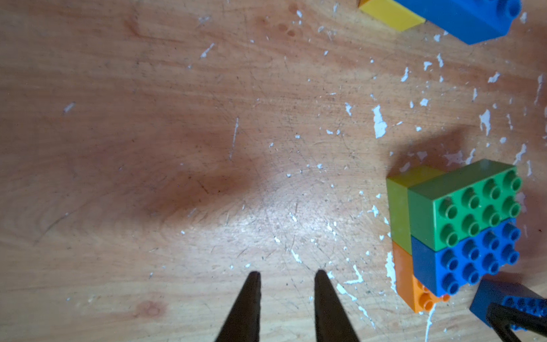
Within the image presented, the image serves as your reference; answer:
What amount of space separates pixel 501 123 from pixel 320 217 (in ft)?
0.534

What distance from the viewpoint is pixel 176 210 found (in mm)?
128

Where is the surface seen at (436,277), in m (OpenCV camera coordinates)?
(0.097, 0.059, 0.131)

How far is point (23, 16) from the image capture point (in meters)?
0.095

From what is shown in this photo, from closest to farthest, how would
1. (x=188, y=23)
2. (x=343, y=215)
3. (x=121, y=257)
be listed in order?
(x=188, y=23) → (x=121, y=257) → (x=343, y=215)

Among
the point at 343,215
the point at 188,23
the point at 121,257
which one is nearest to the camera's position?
the point at 188,23

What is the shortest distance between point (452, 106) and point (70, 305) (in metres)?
0.261

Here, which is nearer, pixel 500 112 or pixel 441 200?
pixel 441 200

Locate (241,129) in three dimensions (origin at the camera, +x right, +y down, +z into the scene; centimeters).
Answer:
(-1.7, -2.2, 12.4)

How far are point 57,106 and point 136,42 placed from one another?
0.145 feet

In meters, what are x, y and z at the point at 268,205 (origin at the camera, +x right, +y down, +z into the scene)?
(-0.003, 0.019, 0.139)

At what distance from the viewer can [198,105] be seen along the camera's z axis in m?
0.117

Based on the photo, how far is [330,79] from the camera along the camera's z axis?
12.8cm

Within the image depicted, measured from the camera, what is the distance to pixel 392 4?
10.8cm

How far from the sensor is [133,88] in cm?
10.9

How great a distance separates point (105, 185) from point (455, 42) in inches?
8.89

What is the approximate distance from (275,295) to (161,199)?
9.4 centimetres

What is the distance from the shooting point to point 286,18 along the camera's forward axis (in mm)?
115

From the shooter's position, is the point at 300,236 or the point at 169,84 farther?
the point at 300,236

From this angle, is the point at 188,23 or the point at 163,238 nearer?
the point at 188,23

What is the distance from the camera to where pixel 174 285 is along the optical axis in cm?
13.8

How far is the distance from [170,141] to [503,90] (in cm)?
23.7

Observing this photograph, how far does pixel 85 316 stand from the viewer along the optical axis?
132 millimetres
